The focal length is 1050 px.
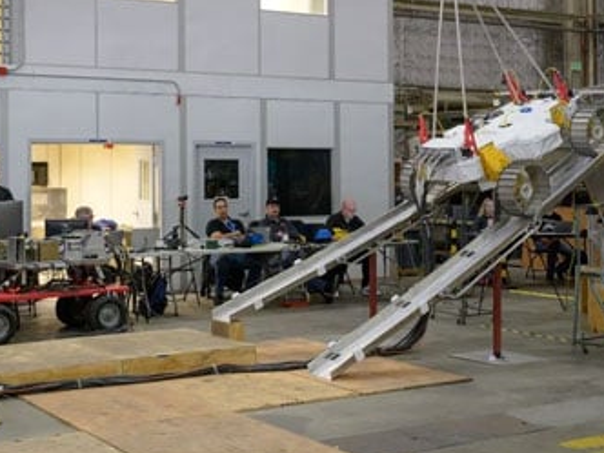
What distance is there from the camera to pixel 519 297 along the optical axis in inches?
632

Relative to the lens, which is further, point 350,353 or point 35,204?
point 35,204

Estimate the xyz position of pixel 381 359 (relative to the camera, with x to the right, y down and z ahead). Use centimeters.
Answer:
(75, 126, 1014)

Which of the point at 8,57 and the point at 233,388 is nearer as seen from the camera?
the point at 233,388

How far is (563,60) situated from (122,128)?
13.7 m

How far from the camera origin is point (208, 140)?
52.9 feet

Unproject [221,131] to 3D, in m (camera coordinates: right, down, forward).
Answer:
(-1.26, -1.47, 16.28)

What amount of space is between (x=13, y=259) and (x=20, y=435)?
433cm

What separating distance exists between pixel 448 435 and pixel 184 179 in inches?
364

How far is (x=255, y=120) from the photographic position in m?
16.6

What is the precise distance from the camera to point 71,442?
22.5 ft

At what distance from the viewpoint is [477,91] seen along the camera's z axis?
23719 millimetres

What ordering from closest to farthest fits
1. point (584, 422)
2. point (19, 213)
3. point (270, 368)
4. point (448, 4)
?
point (584, 422) < point (270, 368) < point (19, 213) < point (448, 4)

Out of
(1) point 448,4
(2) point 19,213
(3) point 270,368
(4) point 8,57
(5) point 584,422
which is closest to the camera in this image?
(5) point 584,422

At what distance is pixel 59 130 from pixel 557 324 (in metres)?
7.25

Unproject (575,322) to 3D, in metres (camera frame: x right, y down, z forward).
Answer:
(2.80, 0.98, 11.02)

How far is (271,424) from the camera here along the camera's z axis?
7619mm

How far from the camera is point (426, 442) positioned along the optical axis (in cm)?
712

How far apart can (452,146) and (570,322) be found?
2.90 m

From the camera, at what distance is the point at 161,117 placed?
1568 cm

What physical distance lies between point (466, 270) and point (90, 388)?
142 inches

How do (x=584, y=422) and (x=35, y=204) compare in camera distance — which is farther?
(x=35, y=204)

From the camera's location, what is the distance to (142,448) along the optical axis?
6743mm
